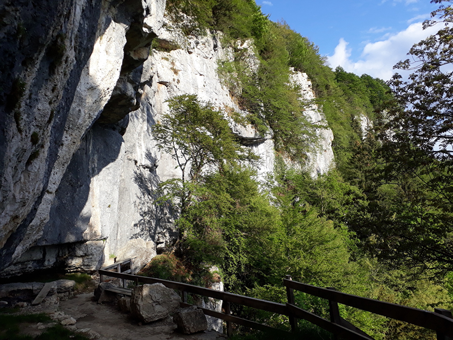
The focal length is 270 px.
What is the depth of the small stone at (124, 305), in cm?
523.4
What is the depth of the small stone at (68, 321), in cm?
477.3
